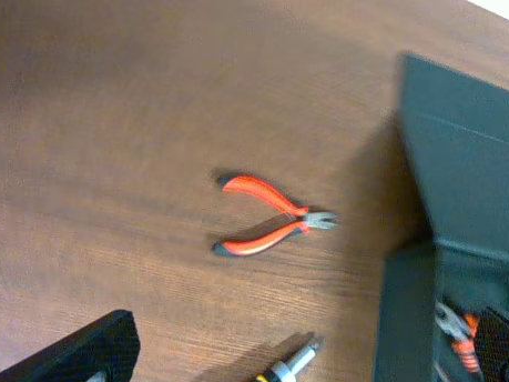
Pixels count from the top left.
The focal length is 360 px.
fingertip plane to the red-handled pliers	214 mm.
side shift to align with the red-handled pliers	Left by 59 mm.
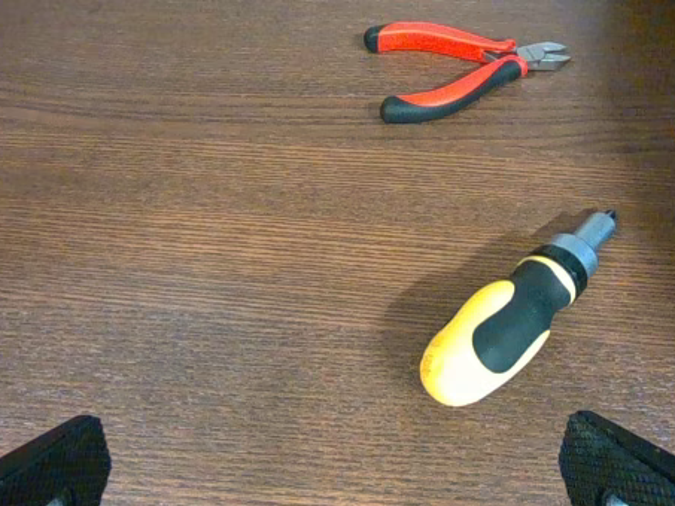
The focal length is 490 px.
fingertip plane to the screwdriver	66 mm.
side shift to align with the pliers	Right by 90 mm.
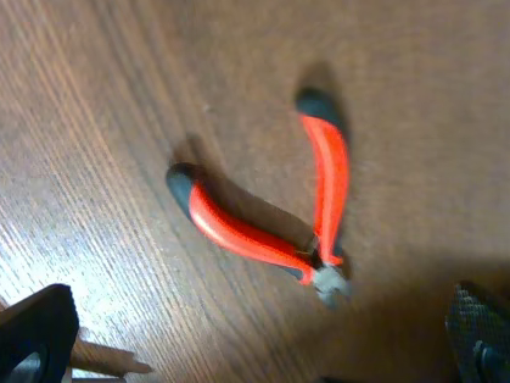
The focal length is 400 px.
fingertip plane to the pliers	61 mm.
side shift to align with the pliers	Left by 13 mm.
